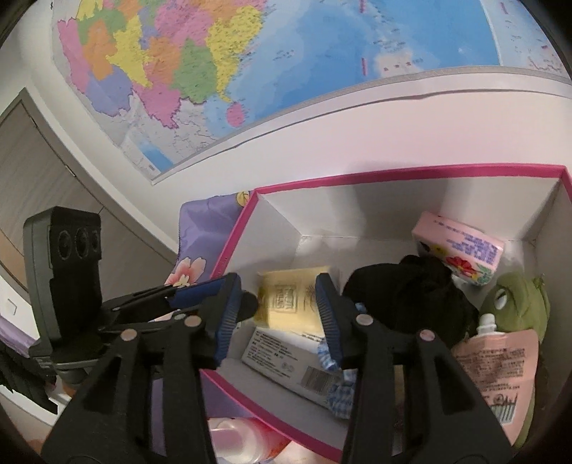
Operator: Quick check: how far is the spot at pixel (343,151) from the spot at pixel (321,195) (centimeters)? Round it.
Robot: 6 cm.
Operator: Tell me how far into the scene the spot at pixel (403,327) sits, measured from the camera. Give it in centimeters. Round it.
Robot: 10 cm.
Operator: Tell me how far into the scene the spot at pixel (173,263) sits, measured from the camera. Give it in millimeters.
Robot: 1348 mm.
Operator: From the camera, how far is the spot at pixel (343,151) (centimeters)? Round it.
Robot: 21 cm.
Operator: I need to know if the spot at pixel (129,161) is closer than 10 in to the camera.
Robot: No.
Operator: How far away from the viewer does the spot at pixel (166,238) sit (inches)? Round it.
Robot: 51 in.
